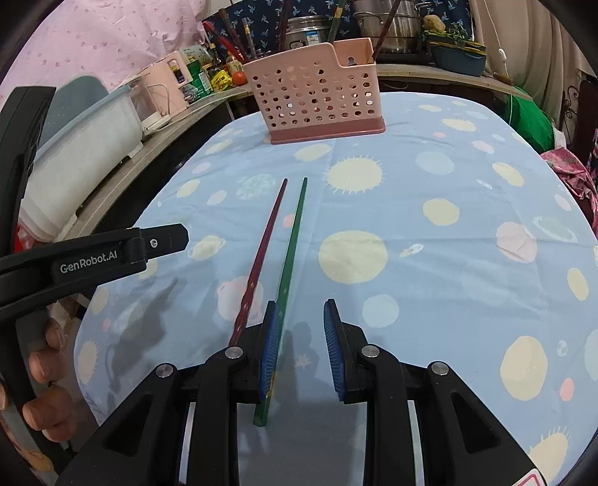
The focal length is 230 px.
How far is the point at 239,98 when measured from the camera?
662 millimetres

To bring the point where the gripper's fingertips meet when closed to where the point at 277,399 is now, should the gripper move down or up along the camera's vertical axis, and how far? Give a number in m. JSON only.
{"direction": "down", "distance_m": 0.056}

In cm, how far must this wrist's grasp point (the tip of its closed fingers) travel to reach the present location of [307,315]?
2.9

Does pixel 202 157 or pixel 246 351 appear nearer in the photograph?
pixel 246 351

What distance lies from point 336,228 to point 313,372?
0.395 feet

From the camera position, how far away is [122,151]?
1.252 ft

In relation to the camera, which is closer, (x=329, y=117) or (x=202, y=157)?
(x=329, y=117)

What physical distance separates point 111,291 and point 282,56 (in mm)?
391

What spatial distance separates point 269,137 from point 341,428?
420 mm

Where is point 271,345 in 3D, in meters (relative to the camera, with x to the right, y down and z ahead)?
(-0.012, 0.040, 0.093)

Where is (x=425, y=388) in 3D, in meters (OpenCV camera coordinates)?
(0.043, 0.048, 0.061)

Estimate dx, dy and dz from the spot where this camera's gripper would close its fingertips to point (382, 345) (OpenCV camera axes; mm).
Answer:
(50, 22, 1)

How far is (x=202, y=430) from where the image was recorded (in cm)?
4.3

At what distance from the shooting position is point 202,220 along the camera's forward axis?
266 mm

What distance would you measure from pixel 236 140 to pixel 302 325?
40.0cm

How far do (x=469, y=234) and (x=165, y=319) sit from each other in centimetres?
28.0

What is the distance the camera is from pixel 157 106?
0.579m

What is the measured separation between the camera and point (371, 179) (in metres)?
0.229

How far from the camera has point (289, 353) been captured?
5.60 inches

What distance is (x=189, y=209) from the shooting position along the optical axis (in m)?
0.291

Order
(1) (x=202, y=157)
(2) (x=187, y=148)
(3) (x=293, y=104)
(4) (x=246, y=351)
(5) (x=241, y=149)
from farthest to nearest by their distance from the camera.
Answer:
(2) (x=187, y=148), (1) (x=202, y=157), (5) (x=241, y=149), (3) (x=293, y=104), (4) (x=246, y=351)

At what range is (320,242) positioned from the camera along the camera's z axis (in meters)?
0.195

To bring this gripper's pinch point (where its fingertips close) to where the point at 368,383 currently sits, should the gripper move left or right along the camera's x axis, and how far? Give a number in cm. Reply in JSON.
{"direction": "right", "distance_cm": 2.2}

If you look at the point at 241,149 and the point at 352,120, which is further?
the point at 241,149

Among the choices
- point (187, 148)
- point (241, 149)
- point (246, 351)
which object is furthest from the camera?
point (187, 148)

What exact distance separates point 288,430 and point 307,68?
372mm

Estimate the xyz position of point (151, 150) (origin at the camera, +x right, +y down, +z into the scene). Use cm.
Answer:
(-31.2, -21.2, 38.0)
